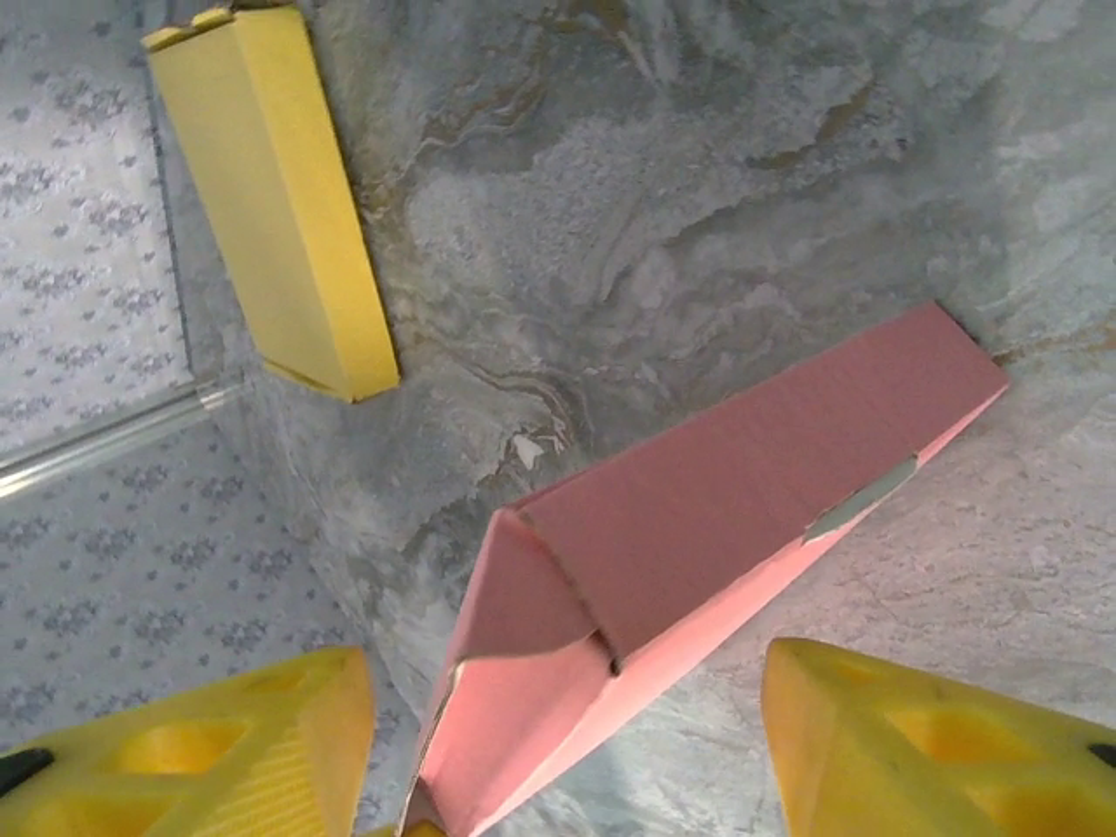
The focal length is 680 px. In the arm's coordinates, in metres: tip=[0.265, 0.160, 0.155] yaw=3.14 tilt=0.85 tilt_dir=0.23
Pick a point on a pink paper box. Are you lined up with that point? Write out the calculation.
Pink paper box: pixel (733, 489)
Where the gripper would land if it went straight down: (709, 560)
Error right in the picture ≈ -0.008 m (as if seen from straight overhead; perspective puts the point's pixel right of the landing spot)
Error up in the picture ≈ 0.000 m
Picture right, in the arm's axes = (cos(yaw), sin(yaw)) = (cos(3.14), sin(3.14)) = (-1.000, 0.002)
Picture up, in the arm's axes = (-sin(yaw), cos(yaw)) = (-0.002, -1.000)
Move = error right × picture right + error up × picture up = -0.008 × (-1.000, 0.002) + 0.000 × (-0.002, -1.000) = (0.008, 0.000) m
Goal = tip + move = (0.265, 0.160) + (0.008, 0.000) = (0.273, 0.160) m
Length of the move = √(0.008² + 0.000²) = 0.008 m
Lined up (within 0.02 m)? 0.008 < 0.02, so yes
